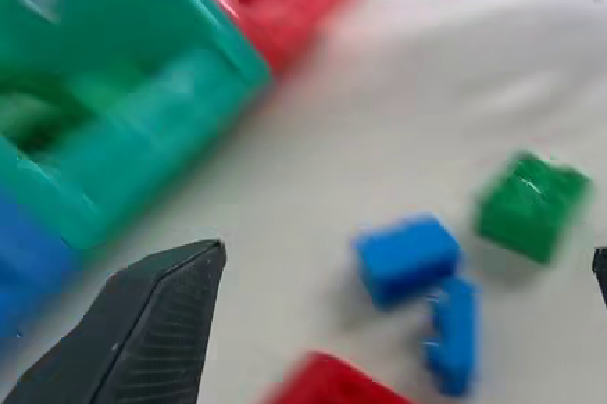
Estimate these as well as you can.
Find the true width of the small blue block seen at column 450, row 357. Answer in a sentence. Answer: The width of the small blue block seen at column 450, row 357 is 11 mm.
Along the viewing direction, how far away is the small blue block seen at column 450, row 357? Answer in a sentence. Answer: Looking through the camera, the small blue block seen at column 450, row 357 is about 154 mm away.
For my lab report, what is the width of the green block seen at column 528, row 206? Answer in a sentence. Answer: The green block seen at column 528, row 206 is roughly 30 mm across.
